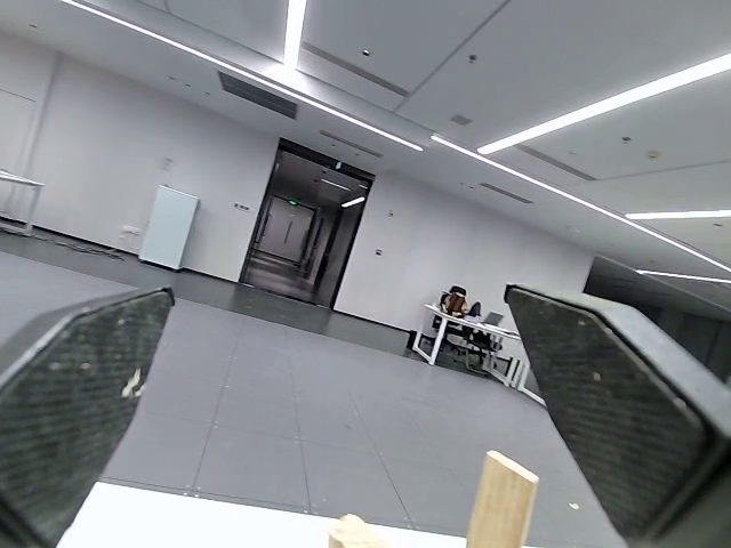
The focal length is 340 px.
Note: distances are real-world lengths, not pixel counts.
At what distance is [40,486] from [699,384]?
9.8 cm

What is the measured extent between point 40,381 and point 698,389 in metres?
0.096

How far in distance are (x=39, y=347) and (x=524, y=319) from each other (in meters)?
0.097

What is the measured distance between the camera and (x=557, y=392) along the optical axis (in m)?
0.075

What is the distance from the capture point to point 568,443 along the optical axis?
72 millimetres

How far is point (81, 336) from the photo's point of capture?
6.1 cm

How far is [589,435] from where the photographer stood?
0.065 m

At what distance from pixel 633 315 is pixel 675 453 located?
25mm

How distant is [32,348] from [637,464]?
0.095m

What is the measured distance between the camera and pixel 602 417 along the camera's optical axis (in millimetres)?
61

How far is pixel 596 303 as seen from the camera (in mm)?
67

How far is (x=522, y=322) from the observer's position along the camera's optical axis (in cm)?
8.9

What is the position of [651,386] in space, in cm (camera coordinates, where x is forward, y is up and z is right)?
(5.1, -1.5, 4.3)

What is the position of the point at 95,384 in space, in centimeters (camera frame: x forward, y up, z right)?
(6.5, -1.9, -5.0)

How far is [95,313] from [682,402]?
9.6 centimetres

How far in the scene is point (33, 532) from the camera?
1.95 inches

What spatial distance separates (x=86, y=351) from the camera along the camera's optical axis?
0.062 m

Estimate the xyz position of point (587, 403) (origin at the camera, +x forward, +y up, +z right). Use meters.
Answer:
(0.065, -0.022, 0.043)
